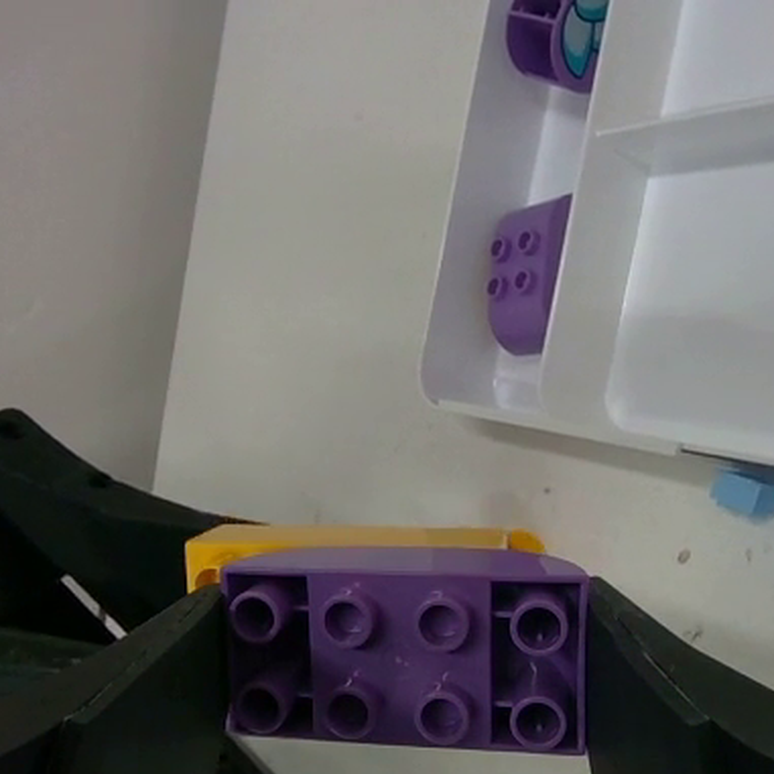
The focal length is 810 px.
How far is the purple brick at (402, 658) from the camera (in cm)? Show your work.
Actual size ≈ 3.4 cm
Edges: (402, 744), (404, 547)
Apparent size = √((404 − 402)² + (744 − 547)²) = 197 px
Distance = focal length × actual size / apparent size = 810 × 3.4 / 197 = 14.0 cm
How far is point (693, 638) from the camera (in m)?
0.272
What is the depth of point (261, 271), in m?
0.561
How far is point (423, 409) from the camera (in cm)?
40.1
